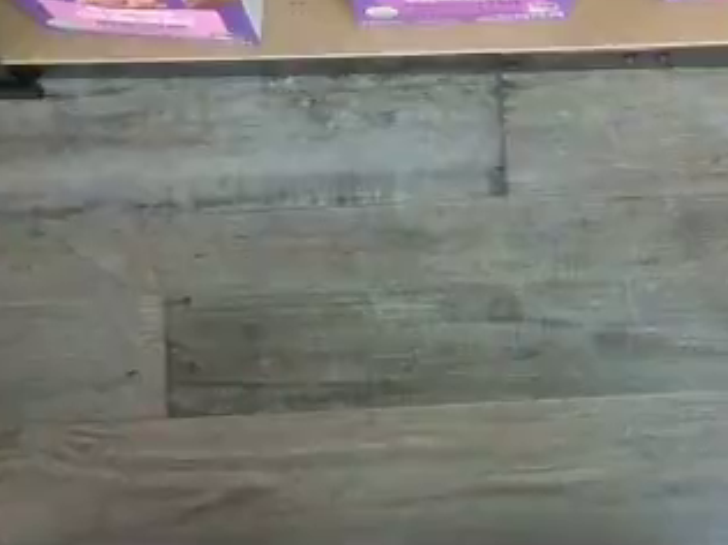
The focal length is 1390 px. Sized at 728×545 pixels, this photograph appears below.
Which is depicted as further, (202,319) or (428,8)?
(202,319)

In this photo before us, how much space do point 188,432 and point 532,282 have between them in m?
0.258

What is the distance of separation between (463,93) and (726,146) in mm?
187

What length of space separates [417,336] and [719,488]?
0.757ft

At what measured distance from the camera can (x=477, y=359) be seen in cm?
95.0

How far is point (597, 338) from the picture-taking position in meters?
0.947

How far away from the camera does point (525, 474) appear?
3.069ft

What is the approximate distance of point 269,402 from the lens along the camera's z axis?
957 mm

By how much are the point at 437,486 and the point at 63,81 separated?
386 mm

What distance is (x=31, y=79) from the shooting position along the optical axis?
3.231ft

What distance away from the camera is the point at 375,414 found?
3.116ft

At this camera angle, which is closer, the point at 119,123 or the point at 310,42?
the point at 310,42

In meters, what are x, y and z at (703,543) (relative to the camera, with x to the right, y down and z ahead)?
(0.229, 0.183, 0.920)

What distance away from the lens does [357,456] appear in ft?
3.106

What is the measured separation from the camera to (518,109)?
0.976 metres

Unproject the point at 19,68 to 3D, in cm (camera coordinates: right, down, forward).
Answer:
(-23.1, -13.7, 96.8)

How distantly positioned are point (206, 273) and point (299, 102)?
0.447 feet

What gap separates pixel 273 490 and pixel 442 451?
118mm

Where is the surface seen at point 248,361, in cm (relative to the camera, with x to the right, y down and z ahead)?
(-8.0, 6.1, 96.2)

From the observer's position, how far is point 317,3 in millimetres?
925
